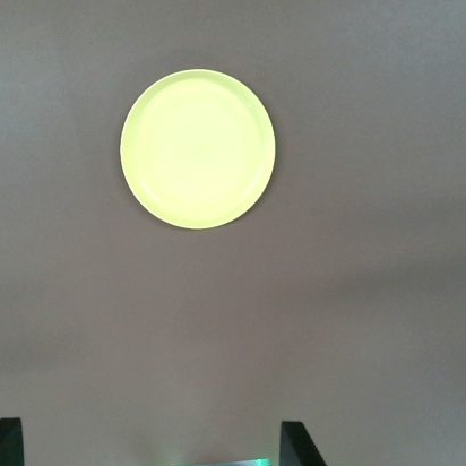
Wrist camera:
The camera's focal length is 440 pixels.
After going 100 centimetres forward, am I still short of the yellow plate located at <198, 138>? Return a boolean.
false
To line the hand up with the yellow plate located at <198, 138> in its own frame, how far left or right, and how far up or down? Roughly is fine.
The in-plane displacement from the gripper axis to the yellow plate located at <198, 138> amounts to 3 centimetres right and 18 centimetres up.
